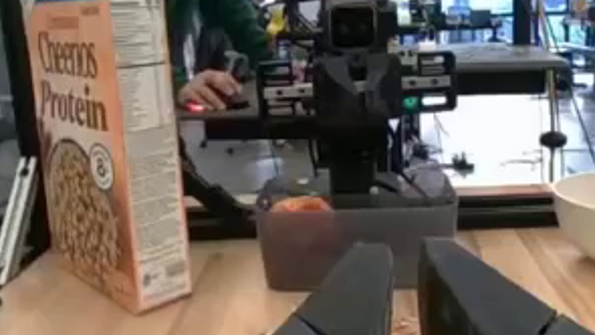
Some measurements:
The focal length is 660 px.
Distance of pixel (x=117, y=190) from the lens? 0.587 m.
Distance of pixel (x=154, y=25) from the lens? 0.572 m.
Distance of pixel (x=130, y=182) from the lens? 0.575 m.
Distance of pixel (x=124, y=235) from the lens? 0.592 m.
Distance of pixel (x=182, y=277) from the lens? 0.626 m.
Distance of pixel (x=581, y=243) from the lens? 0.639 m.
